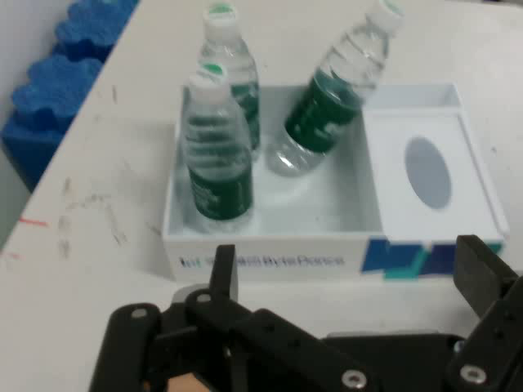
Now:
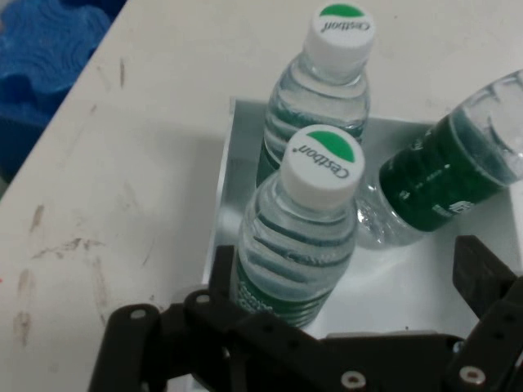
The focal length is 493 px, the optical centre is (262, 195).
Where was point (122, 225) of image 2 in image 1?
[123, 184]
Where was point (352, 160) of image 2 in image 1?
[222, 73]
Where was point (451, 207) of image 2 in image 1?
[325, 129]
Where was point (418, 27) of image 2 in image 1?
[323, 37]
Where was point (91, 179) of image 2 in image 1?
[99, 159]
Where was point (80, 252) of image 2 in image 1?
[97, 202]
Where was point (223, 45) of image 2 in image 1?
[183, 67]
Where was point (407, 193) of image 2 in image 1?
[298, 126]
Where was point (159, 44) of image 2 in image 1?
[139, 73]
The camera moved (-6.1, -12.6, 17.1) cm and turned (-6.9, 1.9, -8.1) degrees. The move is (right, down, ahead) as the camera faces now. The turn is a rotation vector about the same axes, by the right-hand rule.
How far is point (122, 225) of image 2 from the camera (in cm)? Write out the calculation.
Match in image 1: (123, 184)
Lens distortion: small
Corrected for the turn = (123, 184) rotated by (6.9, -1.9, 8.1) degrees = (111, 103)
Disparity in y = 103 - 225 = -122 px
Pixels from centre = 103 - 195 = -92 px
Depth = (focal length * move down - pixels from centre * move ahead) / disparity = (493 * (-12.6) - (-92) * 17.1) / (-122) = (-6211.8 - (-1573.2)) / (-122) = -4638.6 / (-122) = 38.0 cm
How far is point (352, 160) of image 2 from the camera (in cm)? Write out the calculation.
Match in image 1: (222, 73)
Lens distortion: small
Corrected for the turn = (222, 73) rotated by (6.9, -1.9, 8.1) degrees = (226, 2)
Disparity in y = 2 - 160 = -158 px
Pixels from centre = 2 - 195 = -193 px
Depth = (focal length * move down - pixels from centre * move ahead) / disparity = (493 * (-12.6) - (-193) * 17.1) / (-158) = (-6211.8 - (-3300.3)) / (-158) = -2911.5 / (-158) = 18.4 cm
